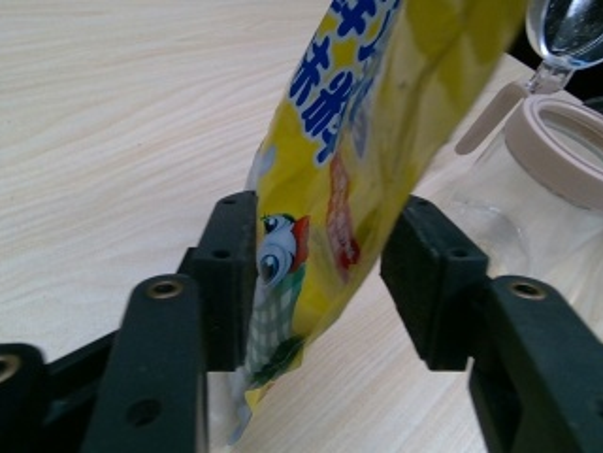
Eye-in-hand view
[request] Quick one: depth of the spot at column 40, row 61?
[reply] Close to 27.9 cm.
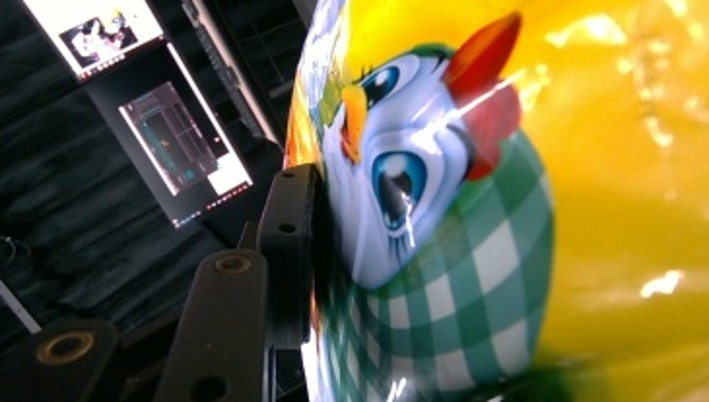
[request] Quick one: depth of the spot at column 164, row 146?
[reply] Close to 158.4 cm.
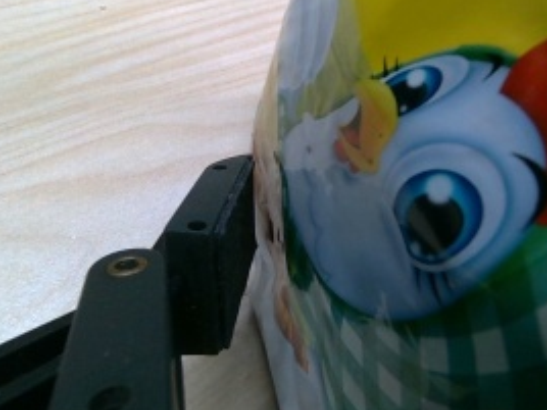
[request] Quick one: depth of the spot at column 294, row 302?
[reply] Close to 8.6 cm.
